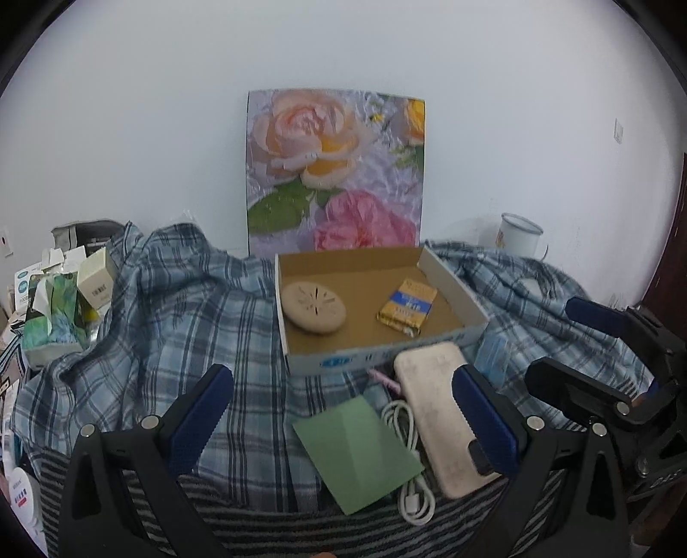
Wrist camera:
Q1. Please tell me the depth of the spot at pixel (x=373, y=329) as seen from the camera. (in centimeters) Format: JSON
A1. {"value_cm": 31.3}

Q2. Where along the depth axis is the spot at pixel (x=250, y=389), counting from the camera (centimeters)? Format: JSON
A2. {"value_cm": 23.5}

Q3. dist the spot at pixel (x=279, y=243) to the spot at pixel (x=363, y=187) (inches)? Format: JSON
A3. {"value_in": 6.4}

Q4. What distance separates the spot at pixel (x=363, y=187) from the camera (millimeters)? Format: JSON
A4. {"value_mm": 403}

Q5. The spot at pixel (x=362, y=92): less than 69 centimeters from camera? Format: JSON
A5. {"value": true}

